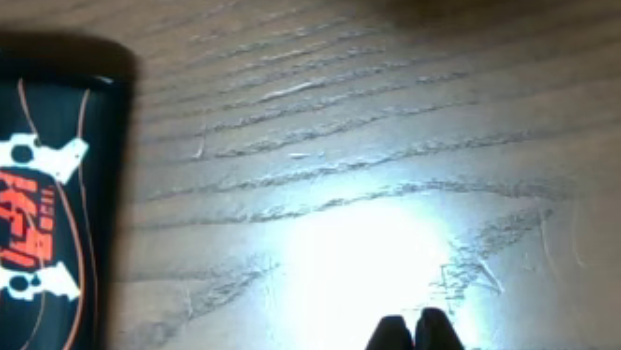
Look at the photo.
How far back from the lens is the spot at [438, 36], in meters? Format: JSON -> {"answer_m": 0.148}
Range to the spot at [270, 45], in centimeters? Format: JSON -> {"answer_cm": 15.7}
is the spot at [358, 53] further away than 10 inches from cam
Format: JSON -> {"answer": false}
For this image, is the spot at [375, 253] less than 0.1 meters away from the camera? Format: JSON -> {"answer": false}
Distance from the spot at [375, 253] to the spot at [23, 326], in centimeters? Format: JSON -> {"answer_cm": 9.4}
